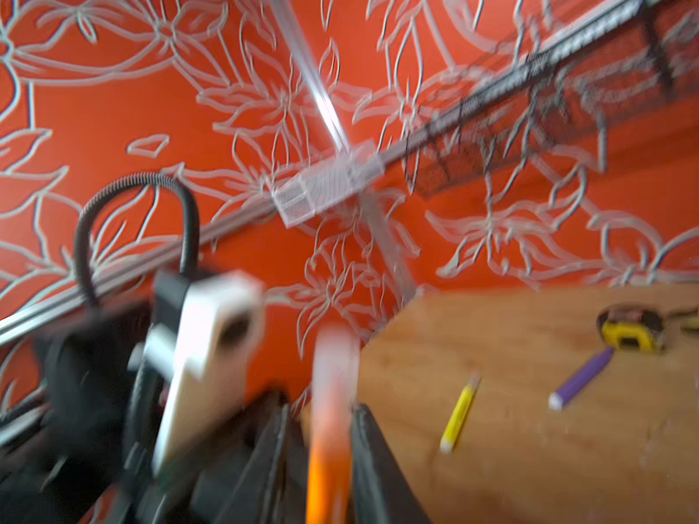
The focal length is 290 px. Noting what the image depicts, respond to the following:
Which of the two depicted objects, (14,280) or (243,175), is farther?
(243,175)

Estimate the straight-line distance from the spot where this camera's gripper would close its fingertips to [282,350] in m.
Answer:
0.638

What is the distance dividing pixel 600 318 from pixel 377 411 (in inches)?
14.45

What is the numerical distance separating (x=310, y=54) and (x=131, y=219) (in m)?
0.638

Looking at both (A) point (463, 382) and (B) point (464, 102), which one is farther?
(B) point (464, 102)

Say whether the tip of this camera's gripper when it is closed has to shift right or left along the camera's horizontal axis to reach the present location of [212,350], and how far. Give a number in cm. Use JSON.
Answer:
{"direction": "left", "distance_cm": 4.6}

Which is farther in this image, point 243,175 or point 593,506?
point 243,175

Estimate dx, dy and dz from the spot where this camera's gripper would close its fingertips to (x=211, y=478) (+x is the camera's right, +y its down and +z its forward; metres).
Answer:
(-0.050, 0.042, 0.031)

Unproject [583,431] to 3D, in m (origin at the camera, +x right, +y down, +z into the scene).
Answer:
(0.265, 0.181, 0.370)

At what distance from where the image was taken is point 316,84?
833 millimetres

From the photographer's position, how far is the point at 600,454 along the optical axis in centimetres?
34.2

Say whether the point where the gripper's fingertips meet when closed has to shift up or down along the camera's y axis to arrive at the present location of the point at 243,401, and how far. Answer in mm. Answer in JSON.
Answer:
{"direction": "down", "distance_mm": 30}

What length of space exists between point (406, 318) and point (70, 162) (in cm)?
80.6

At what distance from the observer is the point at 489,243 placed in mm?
727

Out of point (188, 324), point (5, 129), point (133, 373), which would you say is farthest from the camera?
point (5, 129)

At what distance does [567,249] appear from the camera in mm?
625

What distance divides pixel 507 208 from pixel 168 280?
69.4 cm

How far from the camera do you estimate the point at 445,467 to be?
15.66 inches

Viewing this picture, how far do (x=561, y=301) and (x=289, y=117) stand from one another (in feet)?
2.431

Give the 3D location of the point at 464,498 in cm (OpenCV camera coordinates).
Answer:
(12.8, 25.2, 35.8)

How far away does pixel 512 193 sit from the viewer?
64.8cm

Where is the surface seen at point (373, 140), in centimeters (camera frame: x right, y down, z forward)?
(6.1, -31.3, 80.5)

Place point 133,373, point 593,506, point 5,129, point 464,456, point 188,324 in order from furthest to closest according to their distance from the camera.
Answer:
point 5,129
point 464,456
point 593,506
point 133,373
point 188,324

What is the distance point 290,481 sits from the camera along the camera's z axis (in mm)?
145

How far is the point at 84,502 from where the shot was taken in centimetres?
18.1

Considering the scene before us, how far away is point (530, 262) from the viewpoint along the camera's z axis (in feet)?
2.242

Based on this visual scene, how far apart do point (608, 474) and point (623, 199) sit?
41.7 centimetres
